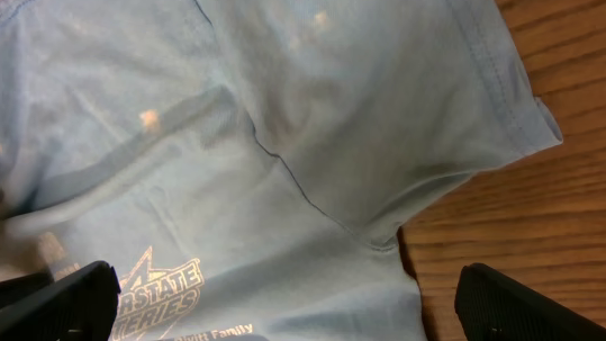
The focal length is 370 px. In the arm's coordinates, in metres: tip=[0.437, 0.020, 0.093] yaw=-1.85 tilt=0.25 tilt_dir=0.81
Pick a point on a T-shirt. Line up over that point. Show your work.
T-shirt: pixel (231, 100)
Spot straight below the gripper: (331, 159)
Offset right in the image ~ -0.054 m
Offset up in the image ~ 0.027 m
Image right, in the arm's axes = (cos(yaw), sin(yaw)) = (cos(-1.85), sin(-1.85)) = (-0.276, -0.961)
Image up, in the arm's axes = (-sin(yaw), cos(yaw)) = (0.961, -0.276)
Move = offset right * image right + offset up * image up = -0.054 * (-0.276, -0.961) + 0.027 * (0.961, -0.276) = (0.041, 0.044) m
New position = tip + move = (0.437, 0.020) + (0.041, 0.044) = (0.478, 0.064) m
Distance to move = sqrt(0.041**2 + 0.044**2) = 0.060 m
Lined up to begin with (within 0.02 m)? 0.060 >= 0.02, so no
